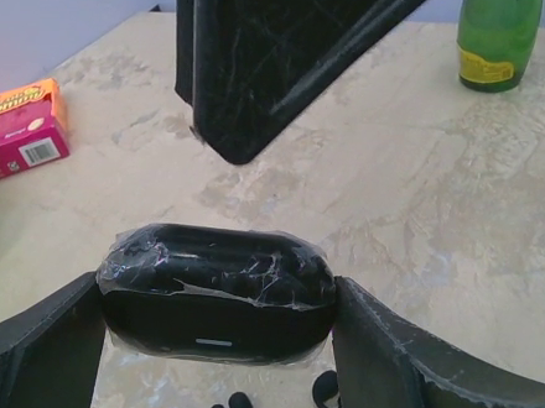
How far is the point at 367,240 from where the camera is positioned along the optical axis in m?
0.370

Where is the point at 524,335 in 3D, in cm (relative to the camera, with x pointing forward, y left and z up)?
(29.5, -15.1, -7.9)

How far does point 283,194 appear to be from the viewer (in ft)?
1.392

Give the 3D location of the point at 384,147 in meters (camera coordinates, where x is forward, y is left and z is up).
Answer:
(0.450, -0.102, 0.051)

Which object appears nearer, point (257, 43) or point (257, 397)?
point (257, 43)

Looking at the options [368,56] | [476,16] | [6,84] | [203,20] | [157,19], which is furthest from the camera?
[157,19]

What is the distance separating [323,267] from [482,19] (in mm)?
400

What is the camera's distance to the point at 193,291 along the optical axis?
0.122m

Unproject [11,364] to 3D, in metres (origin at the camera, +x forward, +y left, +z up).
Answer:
(0.082, 0.046, -0.029)

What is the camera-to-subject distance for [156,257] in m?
0.124

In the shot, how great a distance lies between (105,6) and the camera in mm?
787

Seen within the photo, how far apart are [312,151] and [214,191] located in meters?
0.100

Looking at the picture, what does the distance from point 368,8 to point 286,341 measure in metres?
0.084

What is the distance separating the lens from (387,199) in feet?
1.309

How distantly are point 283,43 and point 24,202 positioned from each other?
0.473 metres

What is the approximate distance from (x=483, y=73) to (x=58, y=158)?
450 millimetres

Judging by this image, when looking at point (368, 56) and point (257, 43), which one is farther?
point (368, 56)

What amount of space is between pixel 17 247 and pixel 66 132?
171mm

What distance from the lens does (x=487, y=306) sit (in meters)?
0.314

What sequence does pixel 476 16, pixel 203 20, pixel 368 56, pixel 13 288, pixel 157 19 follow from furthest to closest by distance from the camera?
pixel 157 19 > pixel 368 56 > pixel 476 16 > pixel 13 288 > pixel 203 20

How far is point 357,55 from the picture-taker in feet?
0.276

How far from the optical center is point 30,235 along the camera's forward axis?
439 millimetres

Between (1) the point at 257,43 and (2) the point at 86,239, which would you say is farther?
(2) the point at 86,239
